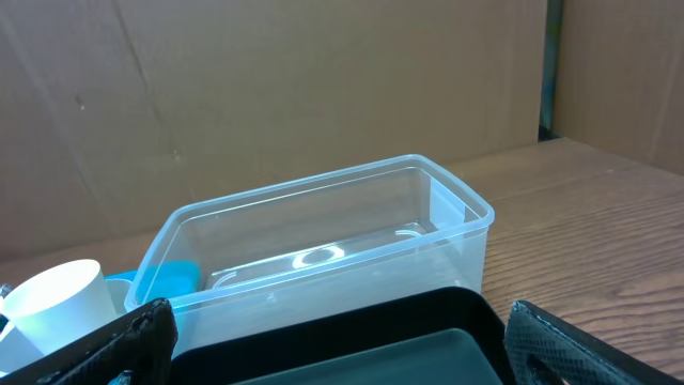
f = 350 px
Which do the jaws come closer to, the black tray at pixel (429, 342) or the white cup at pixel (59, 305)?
It's the black tray.
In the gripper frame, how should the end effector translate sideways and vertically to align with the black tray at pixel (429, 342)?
Go 0.078 m to the right and 0.174 m down.
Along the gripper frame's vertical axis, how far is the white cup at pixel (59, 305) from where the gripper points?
The TCP, moving up or down in the gripper's own frame to center on the white cup at pixel (59, 305), needs to go 0.138 m down.
